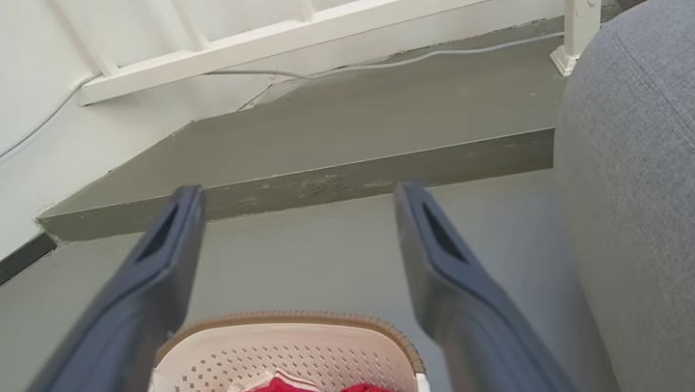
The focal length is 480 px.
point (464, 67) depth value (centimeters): 85.2
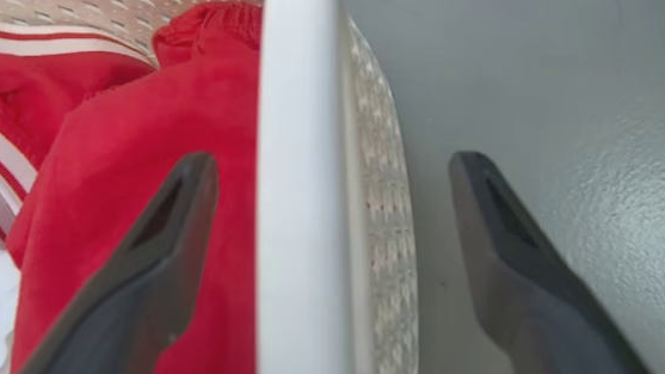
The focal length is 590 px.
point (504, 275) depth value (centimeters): 8.4
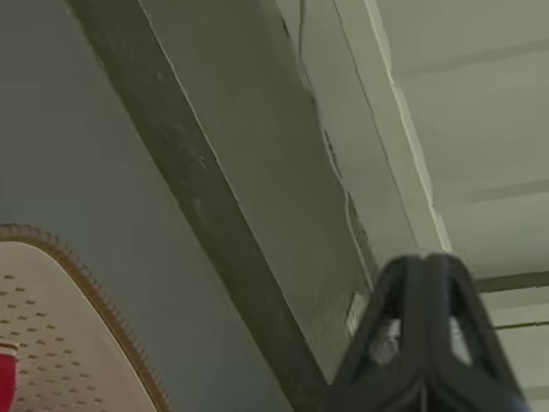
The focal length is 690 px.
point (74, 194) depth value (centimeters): 69.1
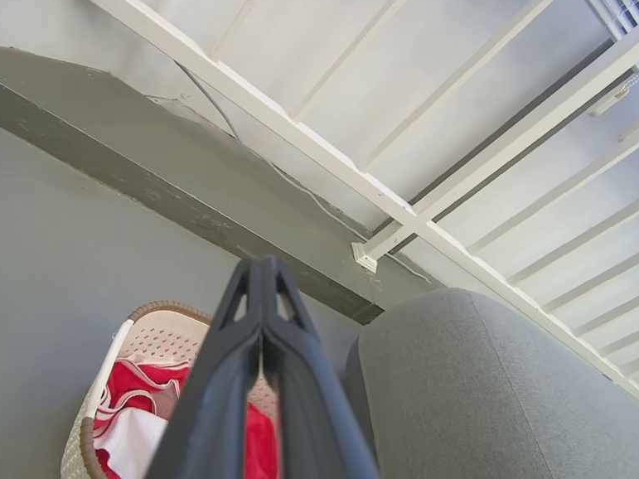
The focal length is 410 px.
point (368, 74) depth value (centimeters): 96.8
